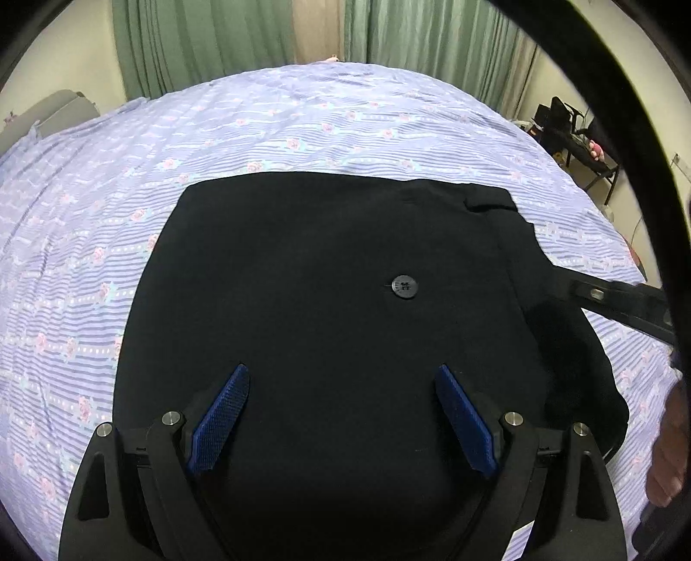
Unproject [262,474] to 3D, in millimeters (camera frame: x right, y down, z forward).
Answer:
(-38, 87, 102)

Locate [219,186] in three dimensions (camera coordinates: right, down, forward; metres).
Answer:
(-0.119, -0.104, 0.223)

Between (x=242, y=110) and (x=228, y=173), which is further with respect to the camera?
(x=242, y=110)

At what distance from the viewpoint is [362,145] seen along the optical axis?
31.0 centimetres

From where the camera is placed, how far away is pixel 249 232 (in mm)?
188

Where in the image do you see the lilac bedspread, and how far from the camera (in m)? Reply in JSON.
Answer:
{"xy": [302, 130], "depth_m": 0.329}

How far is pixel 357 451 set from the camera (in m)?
0.111

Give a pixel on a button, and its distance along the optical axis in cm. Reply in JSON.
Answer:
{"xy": [404, 286], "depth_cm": 16.4}

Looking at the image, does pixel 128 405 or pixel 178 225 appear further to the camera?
pixel 178 225

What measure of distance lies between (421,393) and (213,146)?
1.269 feet

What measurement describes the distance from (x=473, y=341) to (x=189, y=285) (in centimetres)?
18.9

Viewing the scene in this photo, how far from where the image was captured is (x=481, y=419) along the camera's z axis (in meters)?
0.075

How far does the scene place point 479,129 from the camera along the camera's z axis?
1.414ft

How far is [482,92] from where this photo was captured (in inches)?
58.49

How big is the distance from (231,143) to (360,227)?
0.262m

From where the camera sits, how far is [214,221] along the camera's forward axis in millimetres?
195

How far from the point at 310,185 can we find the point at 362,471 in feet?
0.703

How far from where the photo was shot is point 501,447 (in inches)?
2.39

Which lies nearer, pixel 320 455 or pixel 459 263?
pixel 320 455
